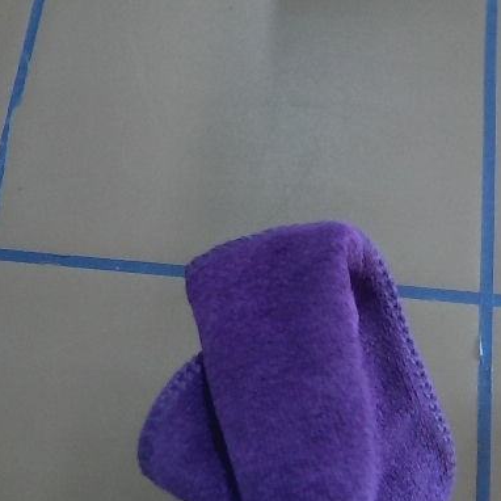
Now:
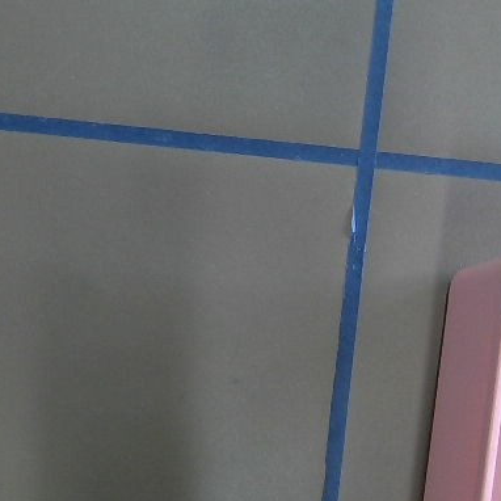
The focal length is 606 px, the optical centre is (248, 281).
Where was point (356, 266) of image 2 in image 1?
[486, 383]
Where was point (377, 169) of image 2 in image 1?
[495, 307]
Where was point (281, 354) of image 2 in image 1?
hidden
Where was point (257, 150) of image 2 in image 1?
[401, 293]
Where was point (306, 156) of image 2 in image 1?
[439, 298]
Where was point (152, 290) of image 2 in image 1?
hidden
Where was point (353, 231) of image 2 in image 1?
[481, 355]
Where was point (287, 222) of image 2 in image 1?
[429, 348]
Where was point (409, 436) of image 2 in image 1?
out of view
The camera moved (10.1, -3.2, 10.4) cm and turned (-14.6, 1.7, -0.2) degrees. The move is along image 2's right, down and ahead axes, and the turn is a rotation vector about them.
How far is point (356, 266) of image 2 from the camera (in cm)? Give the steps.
Same point in image 1: (486, 383)
Lens distortion: small
Corrected for the turn = (486, 383) rotated by (14.6, -1.7, 0.2) degrees = (463, 228)
Parallax in x = 463 - 356 = 107 px
Pixels from centre = 463 - 248 = 215 px
Depth = (focal length * move right - pixels from centre * move ahead) / parallax = (606 * 10.1 - 215 * 10.4) / 107 = (6120.6 - 2236) / 107 = 3884.6 / 107 = 36.3 cm
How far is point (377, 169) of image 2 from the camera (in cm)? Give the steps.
Same point in image 1: (495, 307)
Lens distortion: small
Corrected for the turn = (495, 307) rotated by (14.6, -1.7, 0.2) degrees = (479, 152)
Parallax in x = 479 - 377 = 102 px
Pixels from centre = 479 - 248 = 231 px
Depth = (focal length * move right - pixels from centre * move ahead) / parallax = (606 * 10.1 - 231 * 10.4) / 102 = (6120.6 - 2402.4) / 102 = 3718.2 / 102 = 36.5 cm
